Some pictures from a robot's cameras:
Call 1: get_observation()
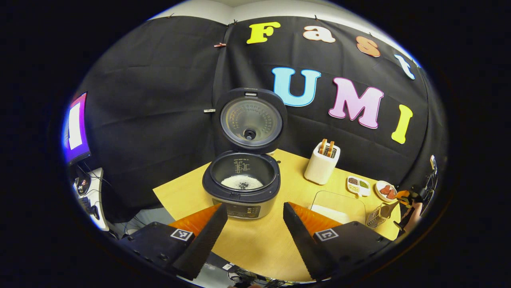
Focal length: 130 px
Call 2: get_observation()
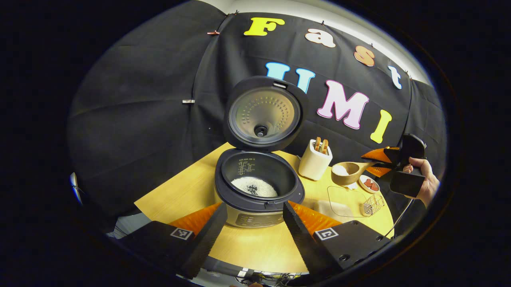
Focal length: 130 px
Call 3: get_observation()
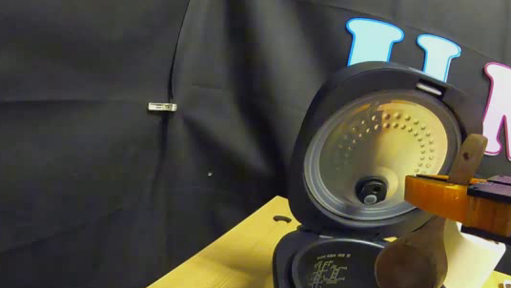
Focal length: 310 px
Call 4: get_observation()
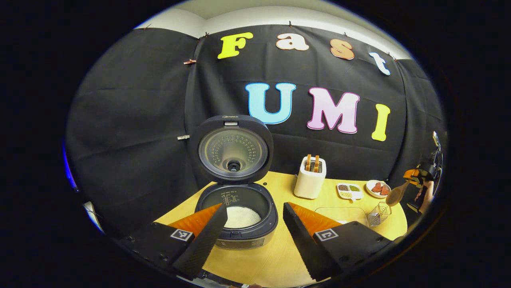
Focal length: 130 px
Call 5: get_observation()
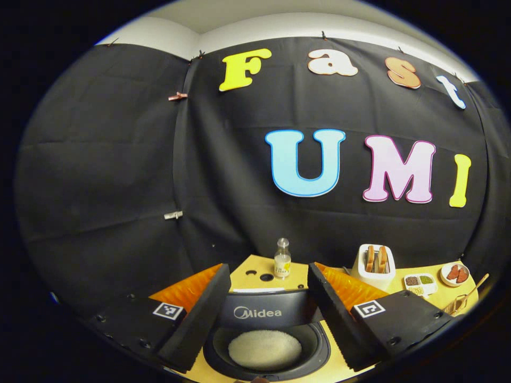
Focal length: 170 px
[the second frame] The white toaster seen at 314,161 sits 20.8 inches from the camera.
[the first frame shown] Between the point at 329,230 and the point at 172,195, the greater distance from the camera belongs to the point at 172,195.
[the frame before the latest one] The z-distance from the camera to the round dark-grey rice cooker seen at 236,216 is 14.6 inches.
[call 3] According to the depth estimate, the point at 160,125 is 35.9 inches from the camera.
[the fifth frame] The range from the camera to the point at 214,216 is 32.0 inches.
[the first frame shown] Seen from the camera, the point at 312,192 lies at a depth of 18.9 inches.
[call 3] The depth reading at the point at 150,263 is 37.5 inches.
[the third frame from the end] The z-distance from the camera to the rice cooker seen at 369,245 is 14.4 inches.
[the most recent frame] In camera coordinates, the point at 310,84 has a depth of 22.7 inches.
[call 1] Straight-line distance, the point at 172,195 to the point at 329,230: 20.7 inches.
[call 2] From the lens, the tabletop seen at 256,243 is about 9.5 inches away.
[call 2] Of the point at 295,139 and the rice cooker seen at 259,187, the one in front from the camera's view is the rice cooker seen at 259,187.
